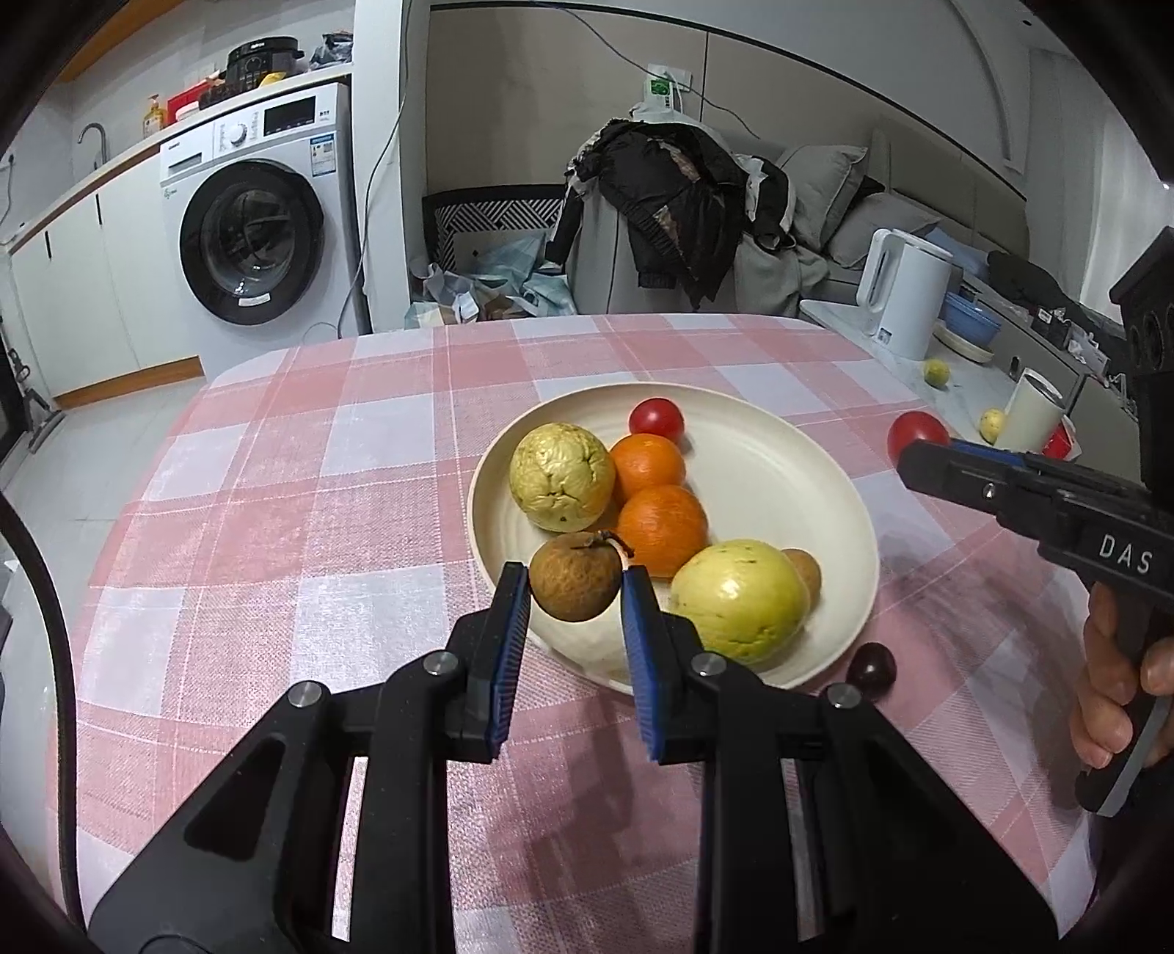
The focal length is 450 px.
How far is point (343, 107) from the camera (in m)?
0.735
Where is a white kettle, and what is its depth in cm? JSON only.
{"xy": [907, 269], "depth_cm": 56.9}
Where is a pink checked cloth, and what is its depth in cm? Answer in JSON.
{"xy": [291, 538], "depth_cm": 19.9}
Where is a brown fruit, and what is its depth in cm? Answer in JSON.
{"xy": [577, 571], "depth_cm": 11.2}
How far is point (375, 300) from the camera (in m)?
1.103
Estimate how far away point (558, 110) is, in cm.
123.4
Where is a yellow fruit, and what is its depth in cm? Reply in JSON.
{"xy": [935, 372], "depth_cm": 54.6}
